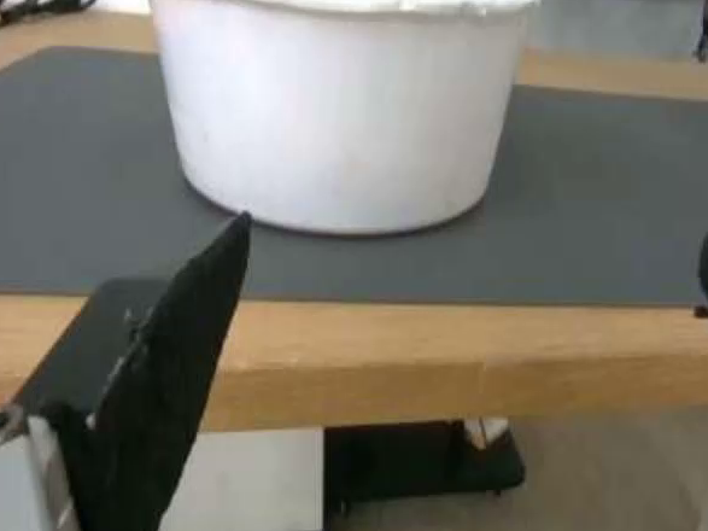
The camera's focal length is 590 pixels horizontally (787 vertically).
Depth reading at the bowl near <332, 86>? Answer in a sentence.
I'd estimate 26.8 cm.
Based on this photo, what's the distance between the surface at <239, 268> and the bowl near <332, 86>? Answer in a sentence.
It's about 15.2 cm.
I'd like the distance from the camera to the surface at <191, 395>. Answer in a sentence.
The surface at <191, 395> sits about 10.8 cm away.
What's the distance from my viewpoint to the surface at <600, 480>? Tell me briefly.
Maybe 132.4 cm.
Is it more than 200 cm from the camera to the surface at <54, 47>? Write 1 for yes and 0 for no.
0
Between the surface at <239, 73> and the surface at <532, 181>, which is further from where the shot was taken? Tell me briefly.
Looks like the surface at <532, 181>.
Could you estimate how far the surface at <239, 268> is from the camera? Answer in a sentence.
It's about 13.0 cm away.
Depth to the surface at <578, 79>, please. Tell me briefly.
Close to 67.7 cm.
